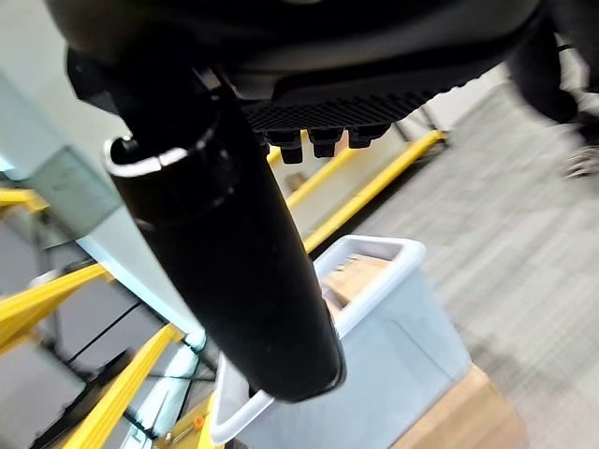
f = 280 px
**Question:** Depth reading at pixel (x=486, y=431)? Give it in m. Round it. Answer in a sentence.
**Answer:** The camera sees pixel (x=486, y=431) at a depth of 0.51 metres.

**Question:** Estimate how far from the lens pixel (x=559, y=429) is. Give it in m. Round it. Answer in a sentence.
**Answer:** The image puts pixel (x=559, y=429) at a depth of 0.54 metres.

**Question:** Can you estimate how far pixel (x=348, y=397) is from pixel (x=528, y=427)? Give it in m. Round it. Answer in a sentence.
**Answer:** In the real scene, pixel (x=528, y=427) and pixel (x=348, y=397) are separated by 0.42 metres, point to point.

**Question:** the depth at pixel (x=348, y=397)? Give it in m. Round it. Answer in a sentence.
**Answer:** The image puts pixel (x=348, y=397) at a depth of 0.49 metres.

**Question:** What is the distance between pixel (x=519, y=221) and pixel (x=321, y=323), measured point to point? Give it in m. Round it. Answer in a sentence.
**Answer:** Between pixel (x=519, y=221) and pixel (x=321, y=323), the distance is 1.37 metres.

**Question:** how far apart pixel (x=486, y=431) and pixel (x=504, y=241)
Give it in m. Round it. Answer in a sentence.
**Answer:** The estimated distance from pixel (x=504, y=241) to pixel (x=486, y=431) is 0.80 metres.

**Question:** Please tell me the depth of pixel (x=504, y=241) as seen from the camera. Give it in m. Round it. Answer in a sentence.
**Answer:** Along the camera's viewing axis, pixel (x=504, y=241) is 1.09 metres out.

